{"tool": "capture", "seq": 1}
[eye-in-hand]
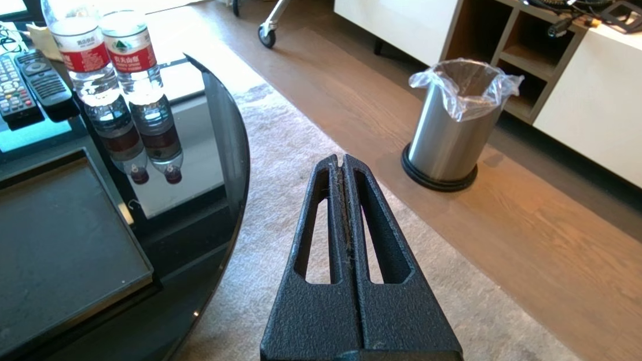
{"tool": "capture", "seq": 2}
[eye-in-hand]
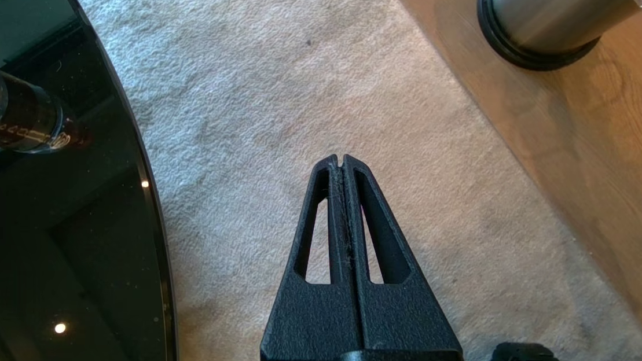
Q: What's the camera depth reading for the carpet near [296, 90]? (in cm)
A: I'd estimate 69 cm.
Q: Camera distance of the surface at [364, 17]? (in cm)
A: About 71 cm from the camera.
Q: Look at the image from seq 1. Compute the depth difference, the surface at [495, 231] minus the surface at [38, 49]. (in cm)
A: by 36 cm
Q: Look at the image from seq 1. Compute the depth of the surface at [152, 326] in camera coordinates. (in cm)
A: Maybe 34 cm.
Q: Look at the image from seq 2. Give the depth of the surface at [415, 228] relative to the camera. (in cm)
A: It's about 67 cm away.
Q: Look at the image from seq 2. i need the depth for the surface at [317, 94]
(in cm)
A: The surface at [317, 94] sits about 69 cm away.
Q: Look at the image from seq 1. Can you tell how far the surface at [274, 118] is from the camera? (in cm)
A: The surface at [274, 118] sits about 132 cm away.
